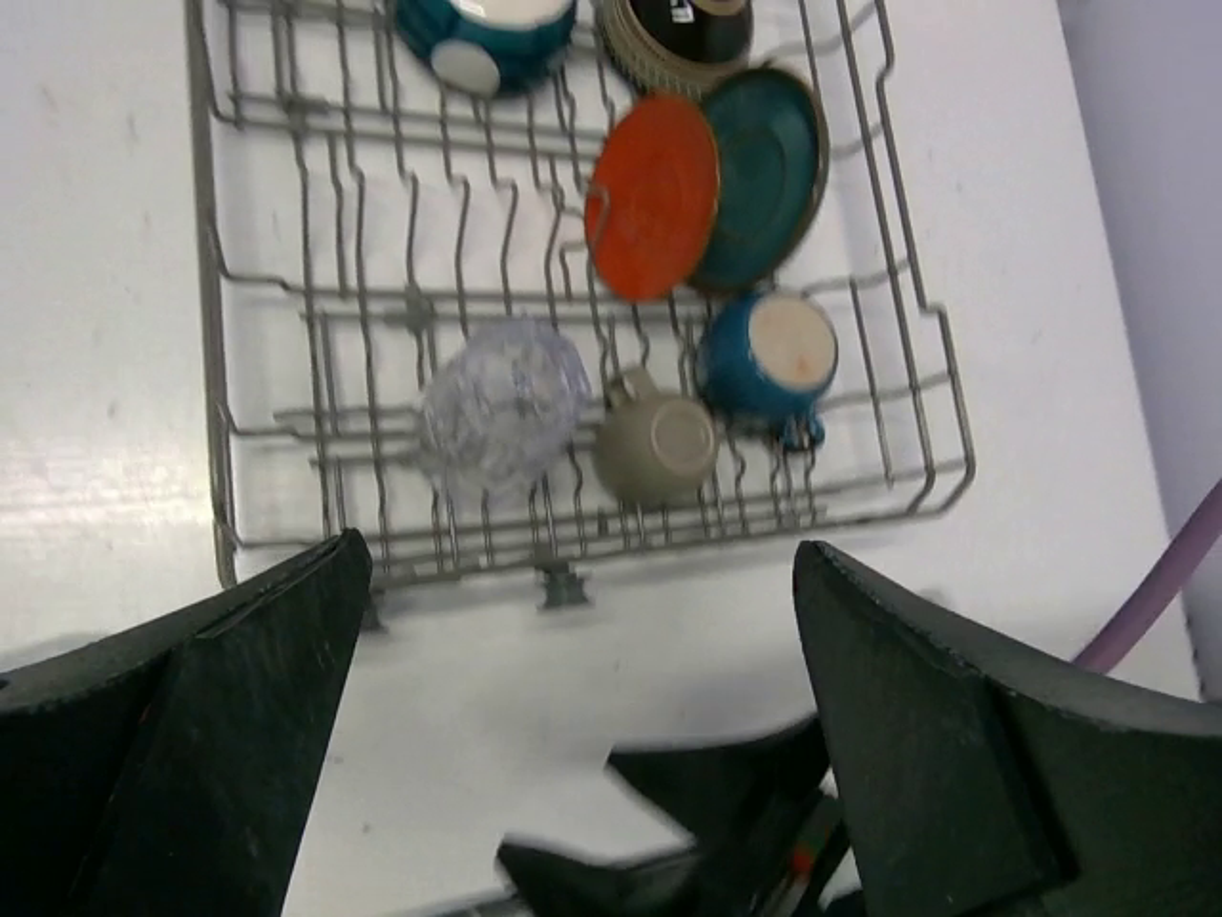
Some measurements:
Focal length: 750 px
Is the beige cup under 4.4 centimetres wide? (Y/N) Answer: N
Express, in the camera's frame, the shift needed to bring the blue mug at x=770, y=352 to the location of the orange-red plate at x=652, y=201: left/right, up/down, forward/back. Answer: Left: 7.1 centimetres, up: 8.9 centimetres, back: 0.3 centimetres
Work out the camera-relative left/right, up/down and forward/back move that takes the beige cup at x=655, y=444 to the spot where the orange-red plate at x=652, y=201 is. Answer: Left: 0.0 centimetres, up: 14.5 centimetres, forward: 2.7 centimetres
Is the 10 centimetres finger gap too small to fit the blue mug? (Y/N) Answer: N
